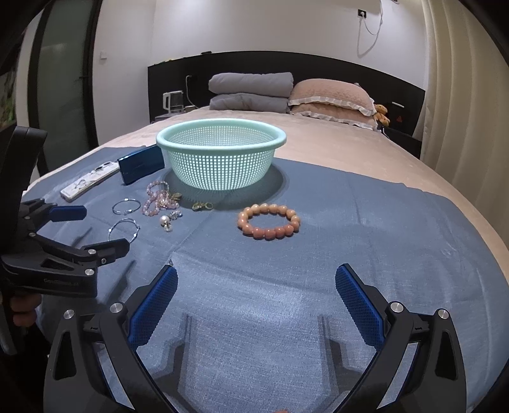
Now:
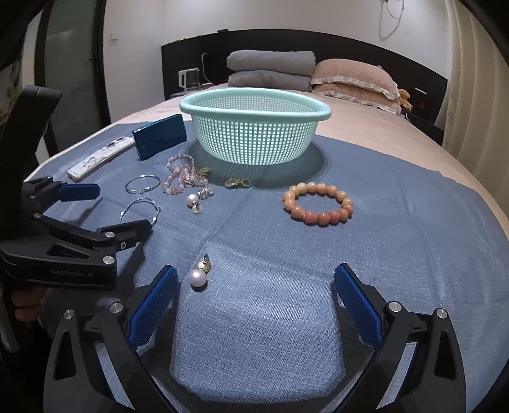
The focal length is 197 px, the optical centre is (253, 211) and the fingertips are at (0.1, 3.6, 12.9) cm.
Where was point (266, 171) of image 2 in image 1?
[228, 195]
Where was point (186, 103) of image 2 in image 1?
[161, 137]
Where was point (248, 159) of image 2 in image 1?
[213, 185]
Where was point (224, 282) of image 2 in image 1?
[183, 282]
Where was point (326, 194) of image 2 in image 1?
[278, 213]
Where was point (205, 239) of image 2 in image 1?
[171, 250]
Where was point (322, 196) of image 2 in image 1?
[274, 215]
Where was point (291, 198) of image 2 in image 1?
[244, 218]
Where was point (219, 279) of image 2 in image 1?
[180, 279]
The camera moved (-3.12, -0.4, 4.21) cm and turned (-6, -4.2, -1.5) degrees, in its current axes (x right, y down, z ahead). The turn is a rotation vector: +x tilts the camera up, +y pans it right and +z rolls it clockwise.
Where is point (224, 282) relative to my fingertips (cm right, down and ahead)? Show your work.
Match in image 1: (183, 282)
Lens distortion: too large to triangulate
Depth ≈ 12.5 cm
Right of the camera ≈ -2.0 cm
Down from the camera ≈ 4.8 cm
From the fingertips = (right, down, depth) − fingertips = (-2.0, 4.8, 12.5) − (0.1, 3.6, 12.9) = (-2.1, 1.2, -0.4) cm
If I closed now, would that point be between the fingertips? maybe
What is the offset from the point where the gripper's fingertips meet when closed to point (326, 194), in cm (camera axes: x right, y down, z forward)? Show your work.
Match in image 1: (278, 213)
Lens distortion: too large to triangulate
Depth ≈ 20.7 cm
Right of the camera ≈ 8.1 cm
Down from the camera ≈ -1.9 cm
From the fingertips = (right, down, depth) − fingertips = (8.1, -1.9, 20.7) − (0.1, 3.6, 12.9) = (8.0, -5.5, 7.8) cm
If I closed now, would that point be between the fingertips? no
